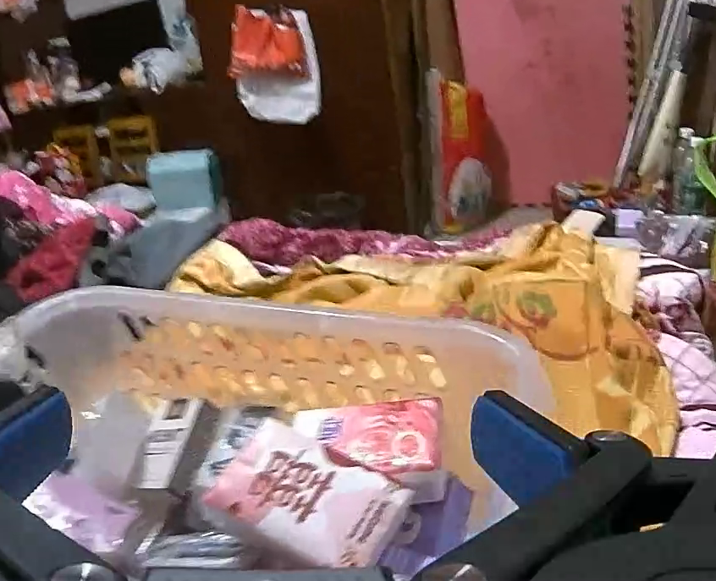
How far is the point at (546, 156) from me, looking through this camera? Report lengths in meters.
It's about 2.577 meters away.
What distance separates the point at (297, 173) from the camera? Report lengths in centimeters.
Close to 249.8 centimeters.
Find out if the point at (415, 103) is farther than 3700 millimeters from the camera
No.
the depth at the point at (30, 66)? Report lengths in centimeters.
Close to 275.9 centimeters.
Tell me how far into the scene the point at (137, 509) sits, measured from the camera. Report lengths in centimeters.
26.2 centimeters from the camera.
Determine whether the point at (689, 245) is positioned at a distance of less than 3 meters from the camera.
Yes.
